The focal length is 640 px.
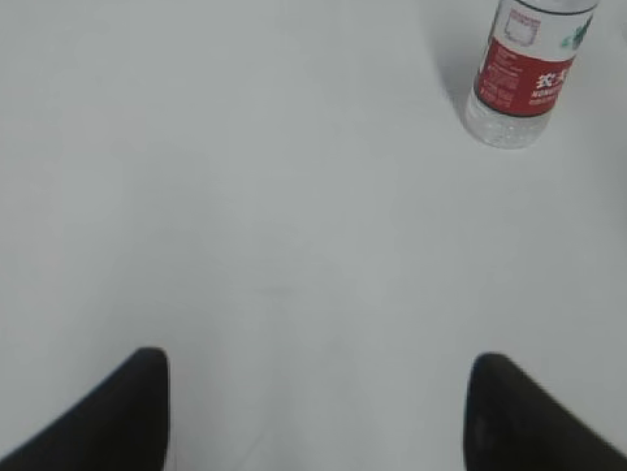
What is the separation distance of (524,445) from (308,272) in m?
0.308

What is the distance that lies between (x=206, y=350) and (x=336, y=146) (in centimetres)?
18.7

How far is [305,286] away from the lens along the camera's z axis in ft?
1.293

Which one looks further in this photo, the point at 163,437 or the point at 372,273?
the point at 372,273

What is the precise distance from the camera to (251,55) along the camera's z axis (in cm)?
53.8

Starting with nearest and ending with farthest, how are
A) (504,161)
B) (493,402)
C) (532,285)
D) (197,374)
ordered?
(493,402) < (197,374) < (532,285) < (504,161)

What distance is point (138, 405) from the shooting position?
9.9cm

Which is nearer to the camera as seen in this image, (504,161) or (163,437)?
(163,437)

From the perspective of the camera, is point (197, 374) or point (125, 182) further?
point (125, 182)

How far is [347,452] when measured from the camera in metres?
0.333

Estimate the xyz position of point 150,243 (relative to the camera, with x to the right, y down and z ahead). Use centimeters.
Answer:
(-10.5, 0.5, 41.0)

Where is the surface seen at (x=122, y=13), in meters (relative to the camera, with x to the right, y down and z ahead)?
(-0.170, -0.198, 0.568)

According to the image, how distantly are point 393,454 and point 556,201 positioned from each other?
0.719ft

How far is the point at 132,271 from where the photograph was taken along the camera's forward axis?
396 millimetres

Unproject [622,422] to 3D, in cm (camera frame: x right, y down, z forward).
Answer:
(16.4, 9.9, 34.8)

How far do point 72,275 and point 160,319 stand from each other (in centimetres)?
6.5

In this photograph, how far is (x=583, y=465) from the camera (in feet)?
0.275

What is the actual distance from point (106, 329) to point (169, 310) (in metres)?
0.037

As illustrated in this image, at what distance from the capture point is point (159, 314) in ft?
1.242

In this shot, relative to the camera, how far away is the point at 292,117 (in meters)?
0.492

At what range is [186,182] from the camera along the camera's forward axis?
0.444 metres

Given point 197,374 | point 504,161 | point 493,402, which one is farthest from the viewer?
point 504,161

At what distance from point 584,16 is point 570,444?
0.369 m
